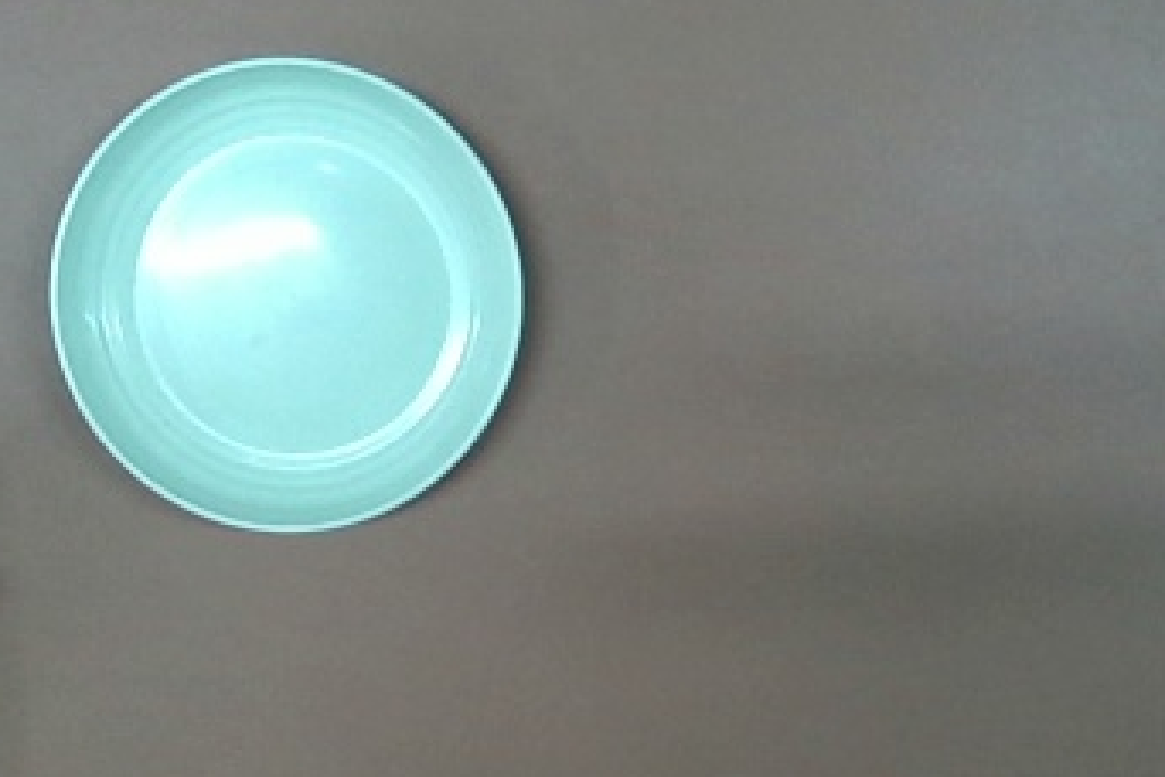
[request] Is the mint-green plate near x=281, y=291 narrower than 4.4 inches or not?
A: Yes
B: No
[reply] B
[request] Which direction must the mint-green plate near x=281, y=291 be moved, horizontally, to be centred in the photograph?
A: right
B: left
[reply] A
